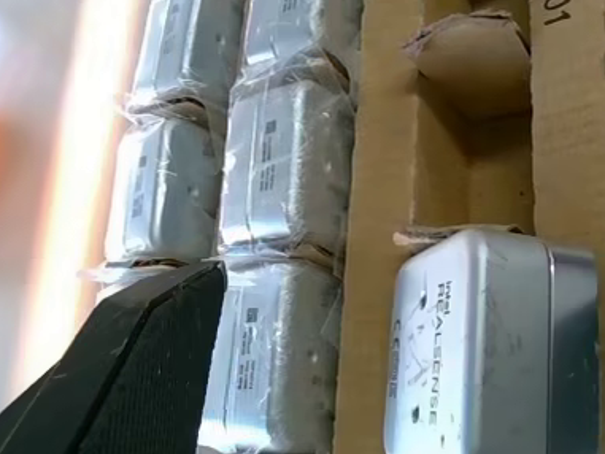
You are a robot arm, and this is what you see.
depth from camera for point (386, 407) 11.0 cm.
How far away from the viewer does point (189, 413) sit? 8.5 cm.
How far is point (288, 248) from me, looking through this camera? 13.4 cm.
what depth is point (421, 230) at 12.5 cm.
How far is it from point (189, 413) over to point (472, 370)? 4.0 cm.
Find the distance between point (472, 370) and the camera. 8.8 cm.
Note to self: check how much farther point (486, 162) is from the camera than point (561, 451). 6.8 cm.
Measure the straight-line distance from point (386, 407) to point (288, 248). 4.0 cm.
